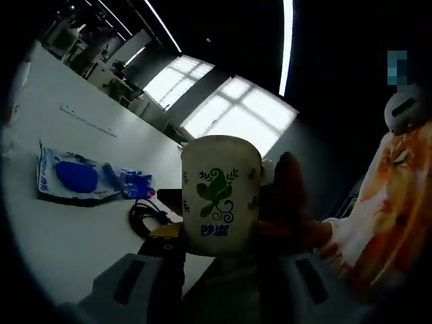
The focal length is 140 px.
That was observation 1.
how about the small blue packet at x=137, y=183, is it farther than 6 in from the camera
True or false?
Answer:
True
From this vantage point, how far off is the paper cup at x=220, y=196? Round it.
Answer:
Approximately 4 in
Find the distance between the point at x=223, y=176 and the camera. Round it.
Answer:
Approximately 4 in
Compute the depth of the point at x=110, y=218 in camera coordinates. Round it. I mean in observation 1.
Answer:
Approximately 8 in
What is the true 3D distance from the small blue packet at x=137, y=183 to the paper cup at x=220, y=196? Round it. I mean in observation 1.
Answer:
Approximately 14 in
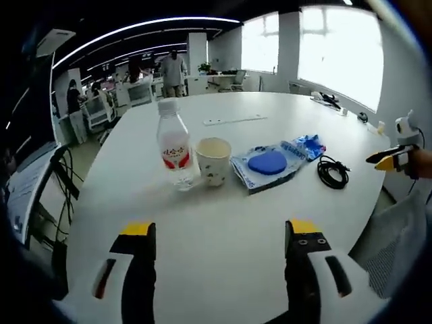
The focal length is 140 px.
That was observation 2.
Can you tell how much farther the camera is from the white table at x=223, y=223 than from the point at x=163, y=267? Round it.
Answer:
Approximately 3 in
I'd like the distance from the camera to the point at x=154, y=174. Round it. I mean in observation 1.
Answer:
Approximately 21 in
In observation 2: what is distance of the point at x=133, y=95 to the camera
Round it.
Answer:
Approximately 76 in
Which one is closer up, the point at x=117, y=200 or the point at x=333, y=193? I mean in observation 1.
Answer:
The point at x=117, y=200
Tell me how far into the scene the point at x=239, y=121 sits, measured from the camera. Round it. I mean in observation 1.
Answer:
Approximately 109 in
